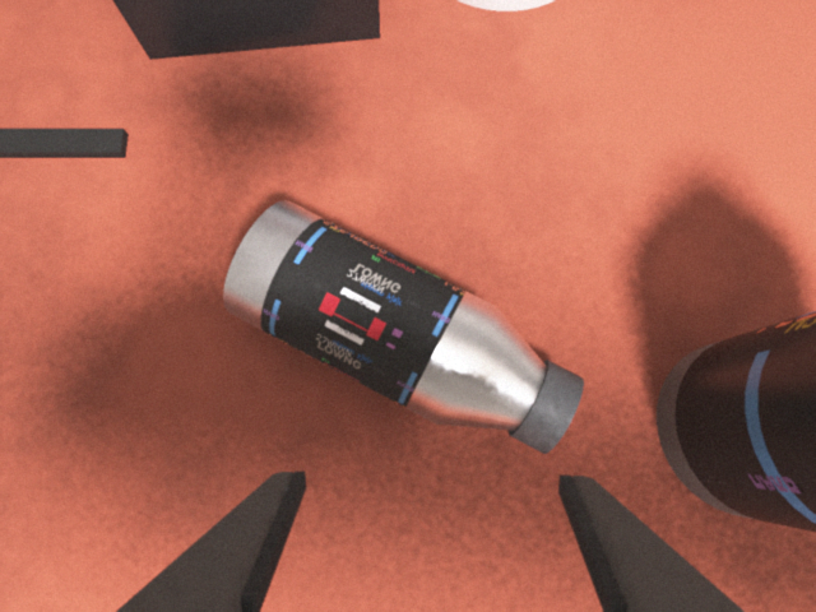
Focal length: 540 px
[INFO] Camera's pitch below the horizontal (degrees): 76
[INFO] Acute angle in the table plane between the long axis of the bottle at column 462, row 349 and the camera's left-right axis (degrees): 28
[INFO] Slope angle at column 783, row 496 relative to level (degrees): 90
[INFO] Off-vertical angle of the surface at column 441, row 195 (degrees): 90
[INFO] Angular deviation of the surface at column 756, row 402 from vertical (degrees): 0
